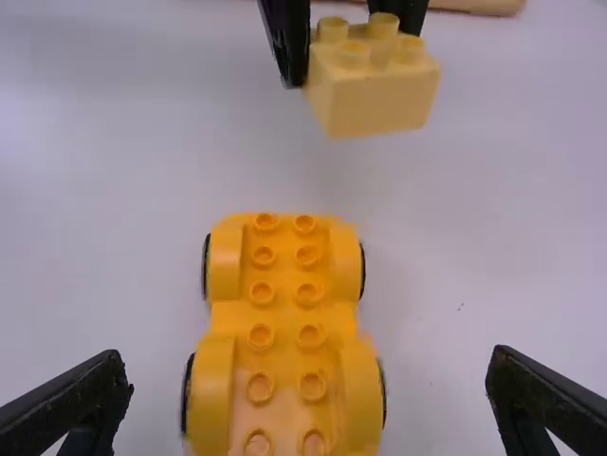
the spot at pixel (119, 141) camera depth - 21.1 centimetres.
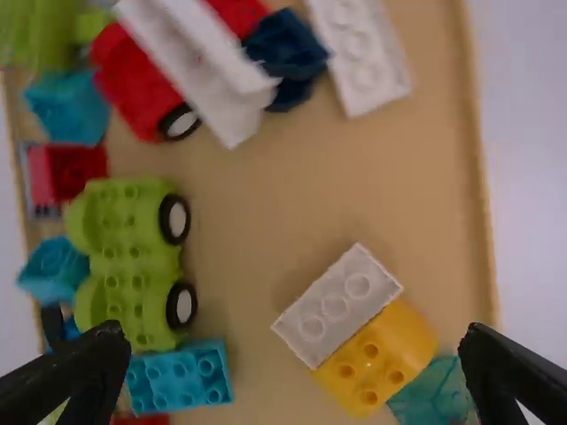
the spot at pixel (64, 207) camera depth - 21.9 centimetres.
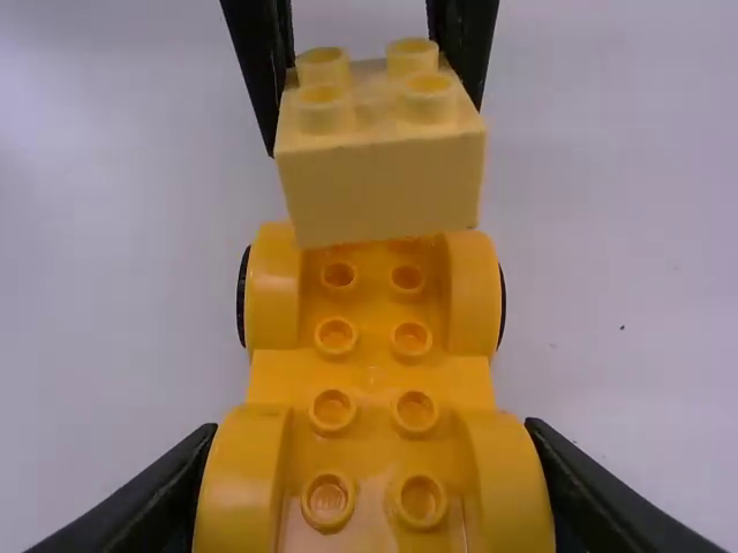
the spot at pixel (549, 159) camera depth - 17.7 centimetres.
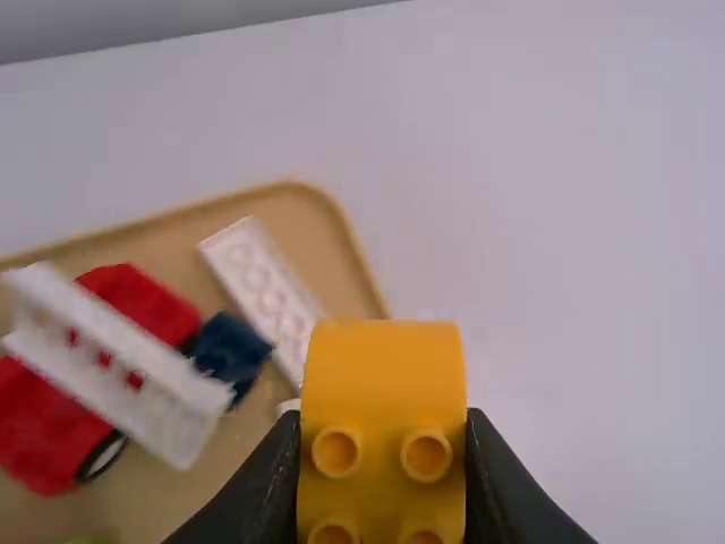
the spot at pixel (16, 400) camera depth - 18.1 centimetres.
